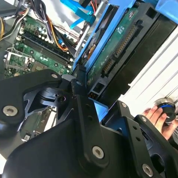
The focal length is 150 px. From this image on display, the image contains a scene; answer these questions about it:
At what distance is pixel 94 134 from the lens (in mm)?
74

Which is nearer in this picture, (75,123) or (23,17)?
(75,123)

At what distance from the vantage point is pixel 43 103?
10.8cm

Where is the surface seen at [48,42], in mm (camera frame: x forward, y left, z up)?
(377, 105, 120)

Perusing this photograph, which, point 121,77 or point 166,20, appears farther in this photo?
point 121,77

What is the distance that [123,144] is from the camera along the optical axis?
0.089m

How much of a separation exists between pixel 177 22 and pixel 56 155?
0.102m

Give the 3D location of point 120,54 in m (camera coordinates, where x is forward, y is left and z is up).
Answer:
(0.111, -0.024, 0.026)

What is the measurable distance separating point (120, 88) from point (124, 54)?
0.091 ft

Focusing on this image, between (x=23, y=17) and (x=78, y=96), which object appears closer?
(x=78, y=96)

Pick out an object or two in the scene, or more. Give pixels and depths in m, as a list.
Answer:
- round knob (165, 106): 0.471 m

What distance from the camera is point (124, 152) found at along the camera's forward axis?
0.083 meters

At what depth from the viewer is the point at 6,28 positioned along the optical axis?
0.377 metres

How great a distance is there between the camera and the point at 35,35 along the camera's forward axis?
0.377 m

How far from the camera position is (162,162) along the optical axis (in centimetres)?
9.6

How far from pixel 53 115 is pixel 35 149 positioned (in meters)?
0.462

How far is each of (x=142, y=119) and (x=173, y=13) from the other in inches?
3.07

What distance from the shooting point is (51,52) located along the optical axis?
0.395 m
